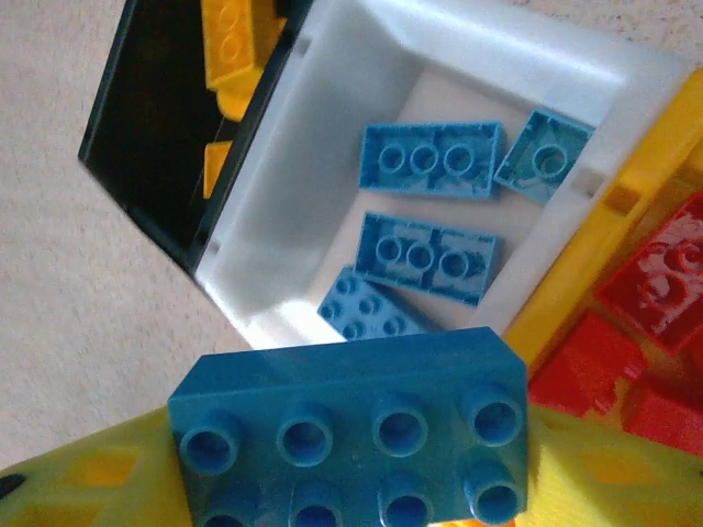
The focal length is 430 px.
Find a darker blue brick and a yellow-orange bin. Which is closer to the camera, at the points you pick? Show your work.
Darker blue brick: at (352, 439), depth ≈ 7.6 cm
Yellow-orange bin: at (593, 253), depth ≈ 11.1 cm
Depths: 7.6 < 11.1
Answer: darker blue brick
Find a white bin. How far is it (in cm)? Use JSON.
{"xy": [319, 110], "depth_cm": 17.7}
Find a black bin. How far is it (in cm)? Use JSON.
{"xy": [143, 121], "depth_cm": 25.0}
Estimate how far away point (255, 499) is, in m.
0.077
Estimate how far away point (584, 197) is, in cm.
11.3
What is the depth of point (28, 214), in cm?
44.5
